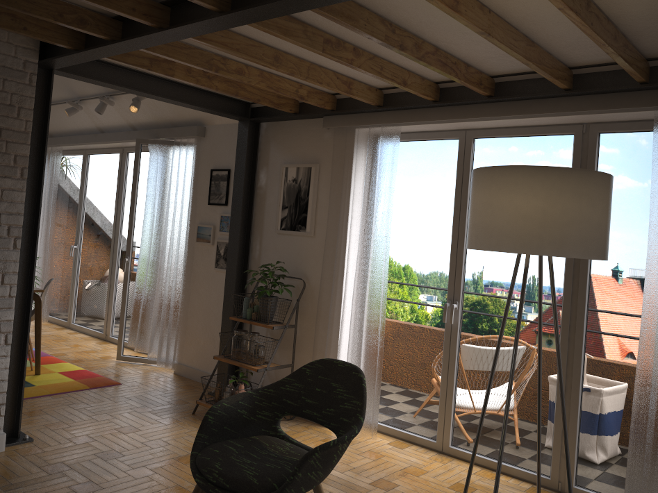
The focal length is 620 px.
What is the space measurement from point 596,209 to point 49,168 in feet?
23.8

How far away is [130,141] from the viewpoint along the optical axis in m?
6.60

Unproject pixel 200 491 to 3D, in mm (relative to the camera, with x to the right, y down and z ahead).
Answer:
(-567, 1078, 2771)

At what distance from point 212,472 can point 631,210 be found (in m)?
2.71

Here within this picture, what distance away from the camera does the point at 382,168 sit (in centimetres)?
440

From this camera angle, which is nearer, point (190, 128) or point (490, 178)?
point (490, 178)

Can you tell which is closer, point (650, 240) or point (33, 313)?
point (650, 240)

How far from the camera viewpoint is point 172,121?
6.03 metres

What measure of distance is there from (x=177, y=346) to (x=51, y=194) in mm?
3214

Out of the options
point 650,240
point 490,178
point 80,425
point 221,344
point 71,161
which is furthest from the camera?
point 71,161

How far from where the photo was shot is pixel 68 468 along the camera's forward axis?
355 cm

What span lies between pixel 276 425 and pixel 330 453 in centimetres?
58

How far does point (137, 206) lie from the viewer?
6.18 m

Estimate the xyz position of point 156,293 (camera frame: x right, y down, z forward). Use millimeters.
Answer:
(-1674, 454, 5996)

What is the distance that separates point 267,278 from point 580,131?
2.52 meters

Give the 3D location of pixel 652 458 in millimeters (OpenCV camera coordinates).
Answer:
(1639, 1072, 3195)

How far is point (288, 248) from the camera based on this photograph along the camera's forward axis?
503cm

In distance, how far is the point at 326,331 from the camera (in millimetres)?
4710

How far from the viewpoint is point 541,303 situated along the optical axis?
2.19m

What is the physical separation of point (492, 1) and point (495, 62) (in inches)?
35.4

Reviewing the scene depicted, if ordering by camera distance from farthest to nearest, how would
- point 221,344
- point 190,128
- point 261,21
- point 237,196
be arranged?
point 190,128 > point 237,196 > point 221,344 > point 261,21

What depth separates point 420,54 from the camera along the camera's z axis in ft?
10.3

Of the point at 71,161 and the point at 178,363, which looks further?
the point at 71,161
